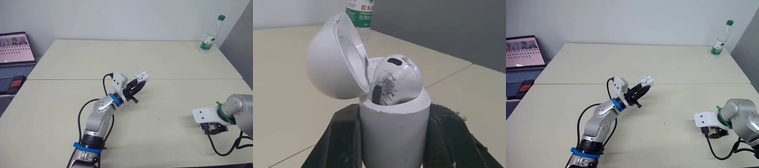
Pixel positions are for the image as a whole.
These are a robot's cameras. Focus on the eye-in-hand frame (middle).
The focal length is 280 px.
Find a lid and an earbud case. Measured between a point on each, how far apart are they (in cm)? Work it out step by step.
Lid: at (330, 57), depth ≈ 7.3 cm
Earbud case: at (392, 146), depth ≈ 7.7 cm
Difference across the image ≈ 2.9 cm
Depth difference = 7.7 − 7.3 = 0.4 cm
Total distance = √(difference across the image² + depth difference²) = √(2.9² + 0.4²) = 2.9 cm
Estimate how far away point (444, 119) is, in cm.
7.7
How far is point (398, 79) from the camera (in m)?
0.07
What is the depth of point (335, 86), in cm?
7.6
